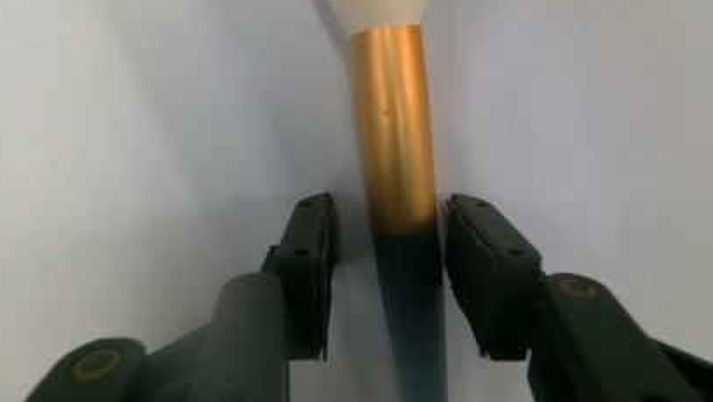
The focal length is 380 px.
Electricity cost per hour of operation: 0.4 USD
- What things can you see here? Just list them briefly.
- A brush, two gripper fingers, a pale surface
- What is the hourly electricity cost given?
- 0.4 USD
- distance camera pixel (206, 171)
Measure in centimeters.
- The z-distance from the camera to pixel (206, 171) is 10 cm.
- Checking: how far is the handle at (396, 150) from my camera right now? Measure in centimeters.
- Relative to the camera, the handle at (396, 150) sits at a depth of 8 cm.
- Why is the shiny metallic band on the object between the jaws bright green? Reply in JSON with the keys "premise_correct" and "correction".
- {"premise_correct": false, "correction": "The shiny metallic band is gold or copper-coloured, not bright green."}
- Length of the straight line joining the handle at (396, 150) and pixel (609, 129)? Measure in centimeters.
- As the crow flies, the handle at (396, 150) to pixel (609, 129) is 6 cm.
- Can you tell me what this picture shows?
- A brush with a dark handle and a gold-coloured ferrule lies on a plain pale surface between two black gripper fingers.
